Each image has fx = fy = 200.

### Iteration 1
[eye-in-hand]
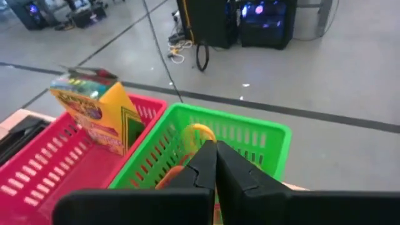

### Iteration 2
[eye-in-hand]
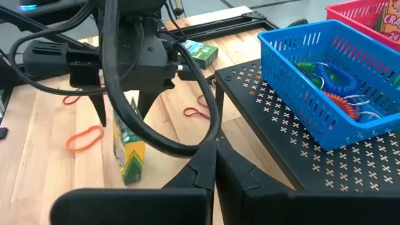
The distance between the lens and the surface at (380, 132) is 0.19 m.
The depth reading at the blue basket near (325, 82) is 0.23 m.
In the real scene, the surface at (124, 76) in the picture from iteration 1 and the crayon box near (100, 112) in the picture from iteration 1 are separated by 2.27 m, point to point.
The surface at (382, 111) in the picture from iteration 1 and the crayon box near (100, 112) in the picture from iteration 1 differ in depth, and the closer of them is the crayon box near (100, 112) in the picture from iteration 1.
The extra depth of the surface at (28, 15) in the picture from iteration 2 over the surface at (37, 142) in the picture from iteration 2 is 0.27 m.
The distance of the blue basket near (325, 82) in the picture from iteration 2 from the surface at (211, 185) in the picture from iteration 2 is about 0.23 m.
